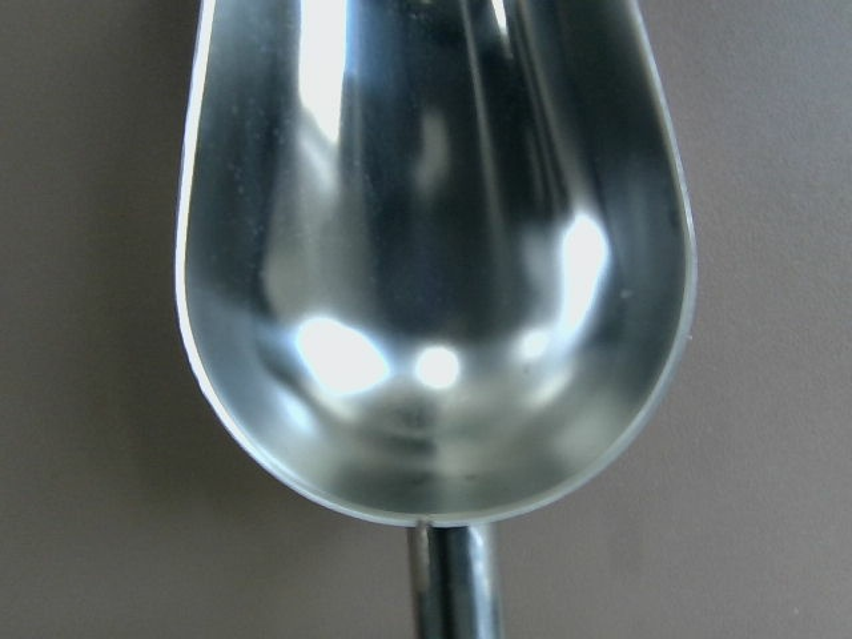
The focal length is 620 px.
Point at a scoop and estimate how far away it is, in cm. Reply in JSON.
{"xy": [435, 246], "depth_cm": 14.0}
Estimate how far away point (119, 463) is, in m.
0.17
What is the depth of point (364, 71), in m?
0.14
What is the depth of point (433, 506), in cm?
12.0
